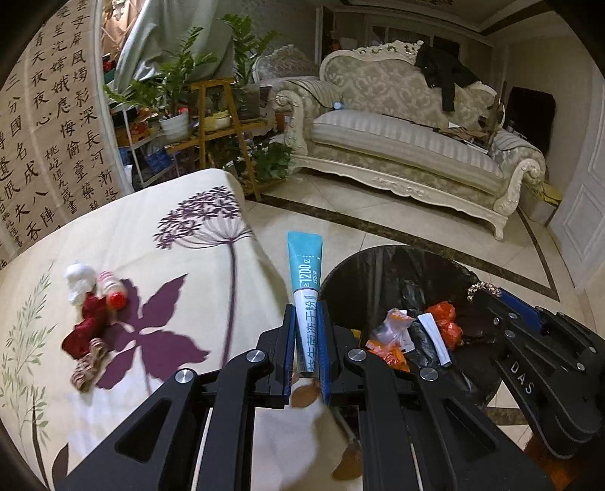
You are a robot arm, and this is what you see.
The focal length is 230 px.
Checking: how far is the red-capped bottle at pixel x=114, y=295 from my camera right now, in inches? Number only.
5.9

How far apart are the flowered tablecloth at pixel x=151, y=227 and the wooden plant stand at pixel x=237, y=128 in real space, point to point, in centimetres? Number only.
99.3

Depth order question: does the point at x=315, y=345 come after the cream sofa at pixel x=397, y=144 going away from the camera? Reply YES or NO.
NO.

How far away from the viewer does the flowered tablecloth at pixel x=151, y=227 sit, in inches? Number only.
9.5

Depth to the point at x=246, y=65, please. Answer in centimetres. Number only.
86.1

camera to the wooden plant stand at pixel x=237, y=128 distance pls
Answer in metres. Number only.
1.015

